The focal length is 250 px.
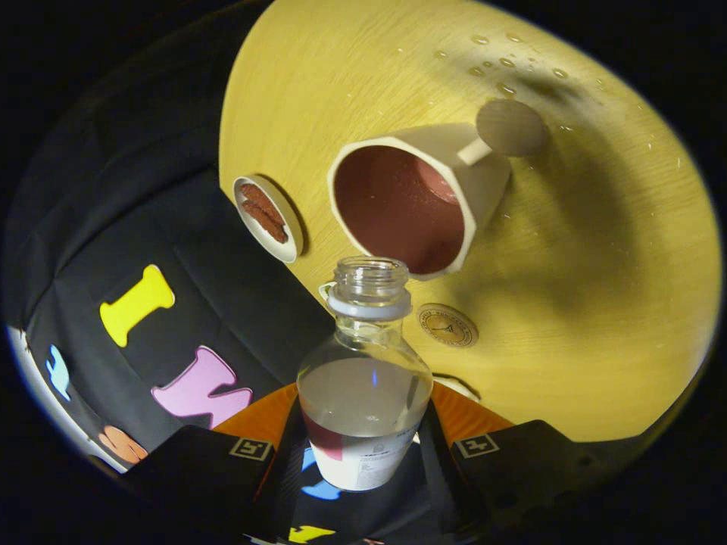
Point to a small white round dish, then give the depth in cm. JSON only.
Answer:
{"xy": [268, 218], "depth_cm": 43.1}

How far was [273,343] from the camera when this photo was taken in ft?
2.081

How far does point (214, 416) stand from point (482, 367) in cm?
70.1

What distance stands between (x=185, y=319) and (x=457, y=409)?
0.729m

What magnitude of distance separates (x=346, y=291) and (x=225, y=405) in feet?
2.327

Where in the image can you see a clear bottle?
(365, 378)

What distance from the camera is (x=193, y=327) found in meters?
0.565

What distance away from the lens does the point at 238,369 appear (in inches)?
22.55

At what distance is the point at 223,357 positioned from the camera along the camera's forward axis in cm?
56.9

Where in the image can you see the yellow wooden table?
[594, 303]

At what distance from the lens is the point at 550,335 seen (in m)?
0.206

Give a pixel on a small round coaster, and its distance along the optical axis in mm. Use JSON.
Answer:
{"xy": [447, 325], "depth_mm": 326}

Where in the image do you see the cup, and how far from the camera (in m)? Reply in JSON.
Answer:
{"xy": [415, 197], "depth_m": 0.188}

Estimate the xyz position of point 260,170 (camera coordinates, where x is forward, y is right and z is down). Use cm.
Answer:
(38.4, -18.3, -21.2)

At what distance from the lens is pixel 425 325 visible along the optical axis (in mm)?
374

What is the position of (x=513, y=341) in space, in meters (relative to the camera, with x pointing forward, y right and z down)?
(0.258, 0.188, 0.097)

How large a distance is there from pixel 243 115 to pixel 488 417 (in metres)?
0.492

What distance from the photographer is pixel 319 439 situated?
8.9cm

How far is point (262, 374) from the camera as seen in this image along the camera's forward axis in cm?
59.2

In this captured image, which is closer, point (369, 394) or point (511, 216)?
point (369, 394)

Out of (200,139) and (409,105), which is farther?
(200,139)

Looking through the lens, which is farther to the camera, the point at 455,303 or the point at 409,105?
the point at 455,303
